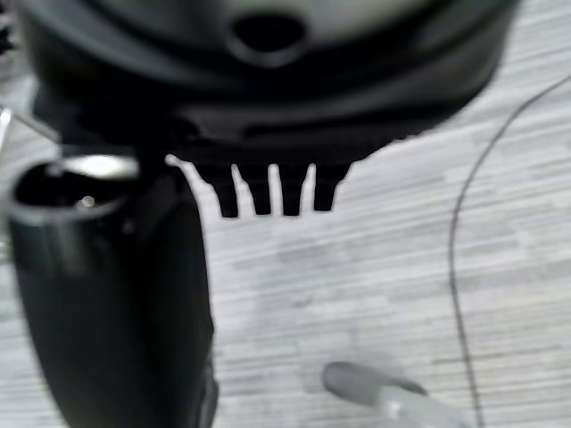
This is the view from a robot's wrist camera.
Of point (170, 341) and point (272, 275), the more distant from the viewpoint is point (272, 275).
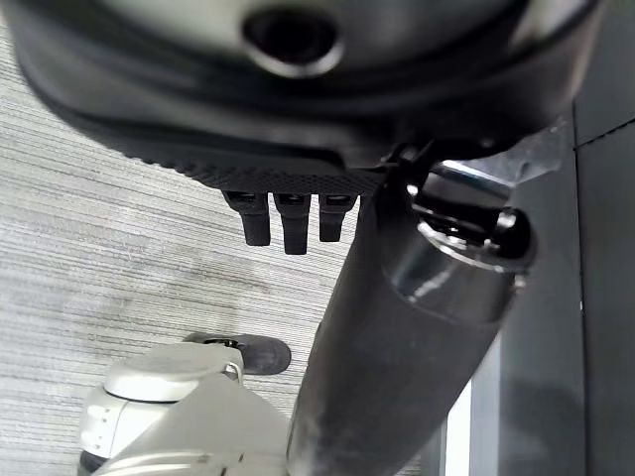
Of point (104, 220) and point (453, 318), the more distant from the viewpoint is point (104, 220).
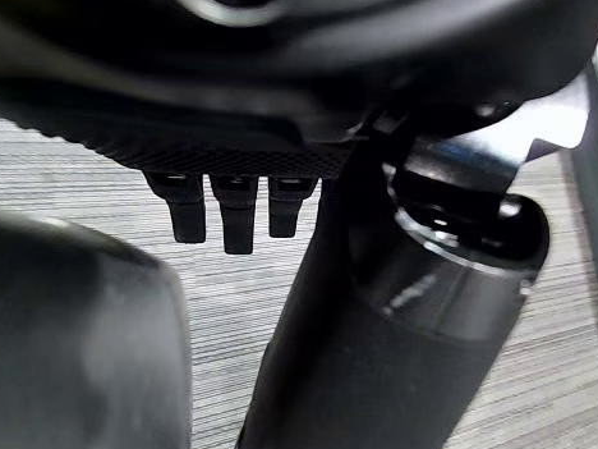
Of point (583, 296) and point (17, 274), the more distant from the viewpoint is point (583, 296).
